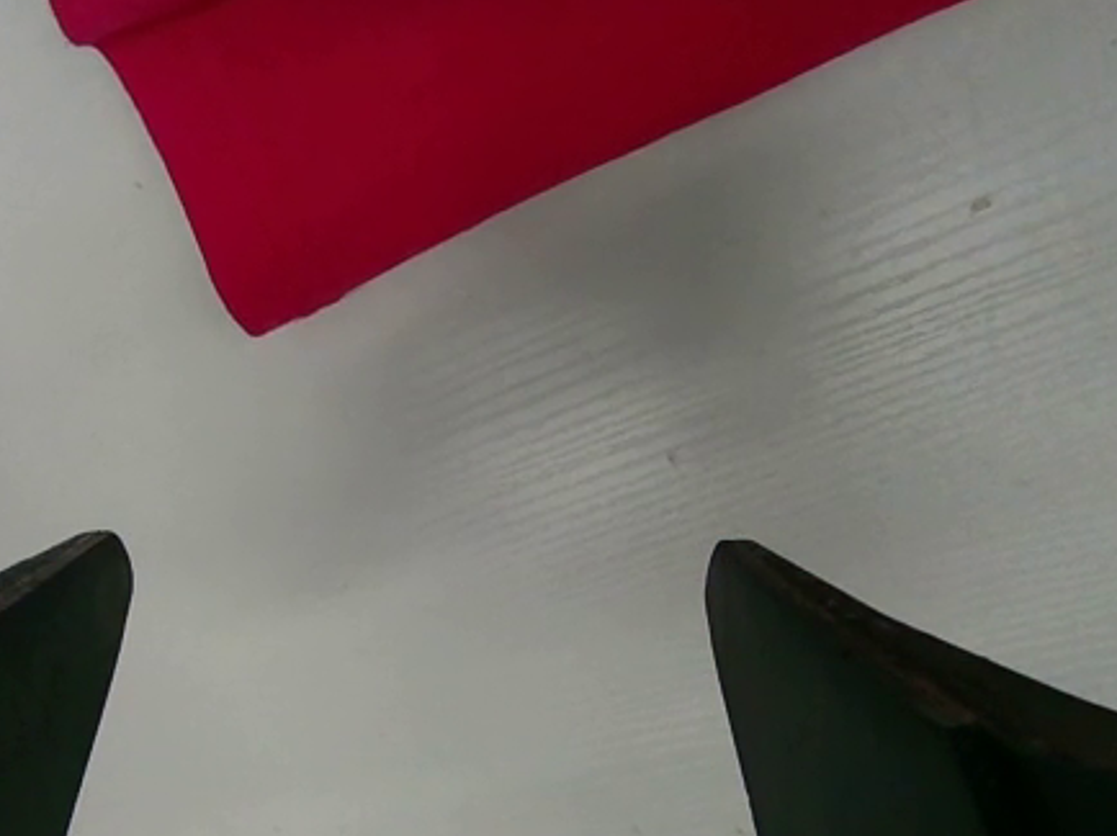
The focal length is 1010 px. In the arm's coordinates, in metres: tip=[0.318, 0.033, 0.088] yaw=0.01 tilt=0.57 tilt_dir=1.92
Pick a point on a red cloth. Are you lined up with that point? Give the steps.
Red cloth: at (374, 21)
Spot straight below the gripper: (501, 407)
Gap right in the image ~ -0.023 m
Gap up in the image ~ 0.077 m
Image right, in the arm's axes = (cos(yaw), sin(yaw)) = (cos(0.01), sin(0.01)) = (1.000, 0.010)
Image up, in the arm's axes = (-sin(yaw), cos(yaw)) = (-0.010, 1.000)
Move = gap right * image right + gap up * image up = -0.023 * (1.000, 0.010) + 0.077 * (-0.010, 1.000) = (-0.024, 0.077) m
Goal = tip + move = (0.318, 0.033) + (-0.024, 0.077) = (0.294, 0.110) m
Length of the move = sqrt((-0.024)**2 + 0.077**2) = 0.081 m
Lined up (within 0.02 m)? 0.081 >= 0.02, so no
